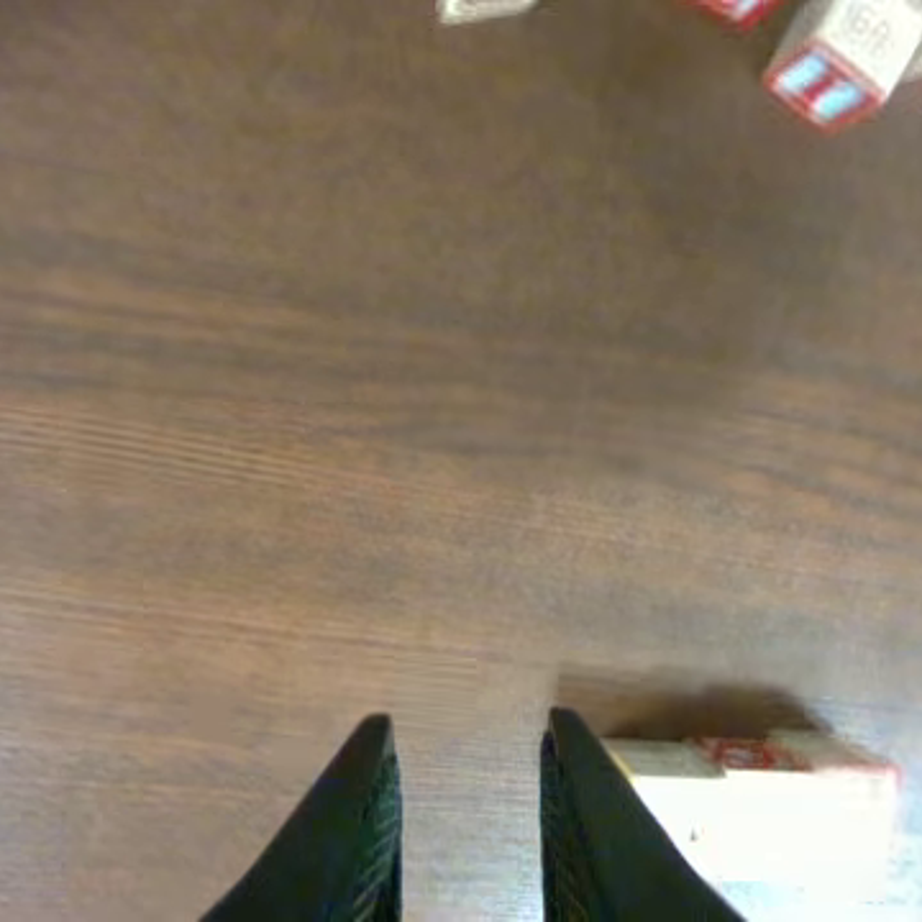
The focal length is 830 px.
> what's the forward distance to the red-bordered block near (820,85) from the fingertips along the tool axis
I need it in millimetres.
Around 213 mm to go.
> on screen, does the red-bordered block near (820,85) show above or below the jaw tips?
In the photo, the red-bordered block near (820,85) is above the jaw tips.
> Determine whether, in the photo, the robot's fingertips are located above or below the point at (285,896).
The robot's fingertips appear above the point at (285,896) in the photo.
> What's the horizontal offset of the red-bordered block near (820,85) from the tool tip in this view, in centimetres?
That's 10.7 cm right.
